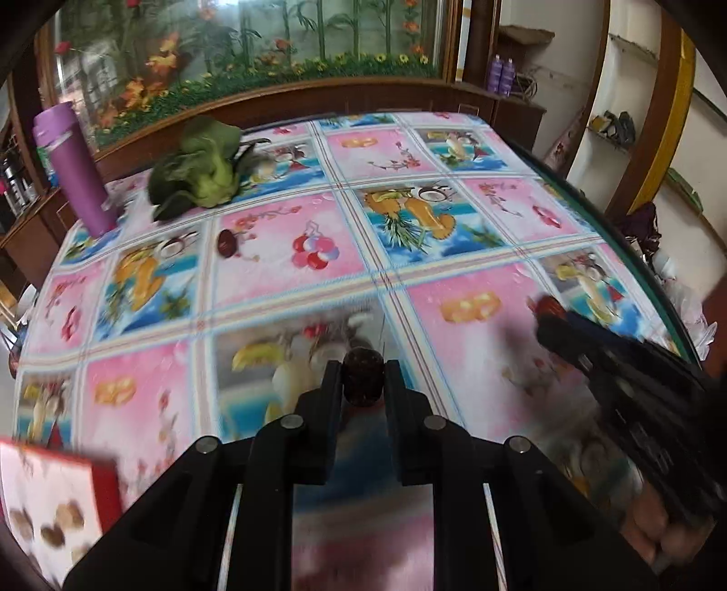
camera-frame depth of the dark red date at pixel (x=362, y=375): 0.110 m.
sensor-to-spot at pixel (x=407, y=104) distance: 1.028 m.
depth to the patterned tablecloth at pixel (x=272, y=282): 0.211 m.
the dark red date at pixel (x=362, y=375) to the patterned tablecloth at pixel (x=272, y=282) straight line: 0.130 m.
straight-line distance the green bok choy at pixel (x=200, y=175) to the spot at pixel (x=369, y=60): 1.133 m.
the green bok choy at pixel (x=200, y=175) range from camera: 0.233 m.
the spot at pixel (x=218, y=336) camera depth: 0.180 m.
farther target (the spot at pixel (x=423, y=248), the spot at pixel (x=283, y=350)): The spot at pixel (x=423, y=248).
